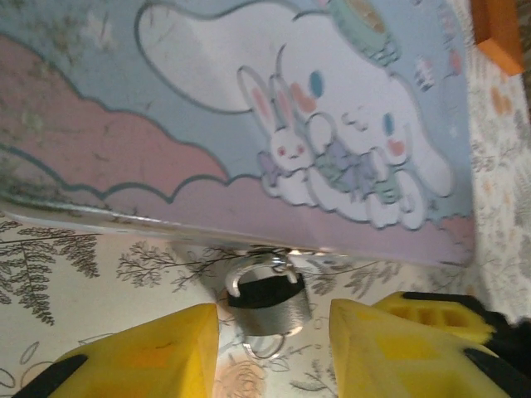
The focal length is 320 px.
How far is it, along the gripper's heading, from the fingertips to the padlock located at <264, 303>?
-> 1.0 inches
